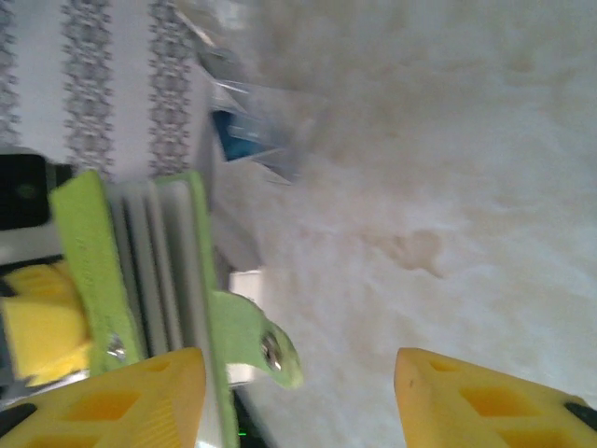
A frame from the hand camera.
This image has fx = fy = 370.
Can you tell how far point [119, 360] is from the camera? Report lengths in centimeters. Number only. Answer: 11.9
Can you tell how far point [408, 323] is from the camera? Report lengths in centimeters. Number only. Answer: 23.2
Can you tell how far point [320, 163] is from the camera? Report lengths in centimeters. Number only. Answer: 32.5
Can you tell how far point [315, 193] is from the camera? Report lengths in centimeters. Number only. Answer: 33.5
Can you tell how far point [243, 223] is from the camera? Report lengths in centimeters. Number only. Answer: 51.9
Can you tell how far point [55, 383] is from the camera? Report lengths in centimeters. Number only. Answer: 17.6
